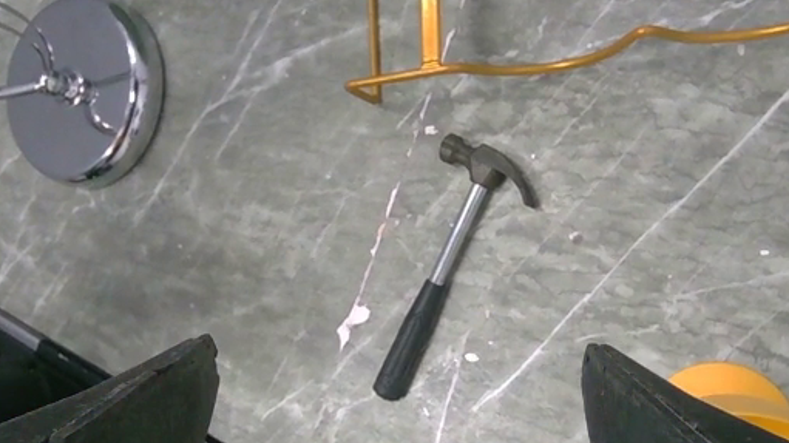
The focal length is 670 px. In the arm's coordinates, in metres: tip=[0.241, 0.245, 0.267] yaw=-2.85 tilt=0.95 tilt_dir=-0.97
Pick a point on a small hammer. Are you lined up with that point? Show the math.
Small hammer: at (488, 165)
Going straight down, the gripper lands at: (592, 310)
Offset right in the picture ≈ -0.055 m
Offset up in the picture ≈ 0.083 m
Picture right, in the arm's axes = (cos(yaw), sin(yaw)) = (cos(-2.85), sin(-2.85)) = (-0.958, -0.287)
Picture up, in the arm's axes = (-sin(yaw), cos(yaw)) = (0.287, -0.958)
Move = offset right * picture right + offset up * picture up = -0.055 * (-0.958, -0.287) + 0.083 * (0.287, -0.958) = (0.077, -0.064) m
Target = tip + move = (0.241, 0.245) + (0.077, -0.064) = (0.318, 0.181) m
Distance to move = sqrt(0.077^2 + (-0.064)^2) = 0.100 m
Lined up (within 0.02 m)? 0.100 >= 0.02, so no
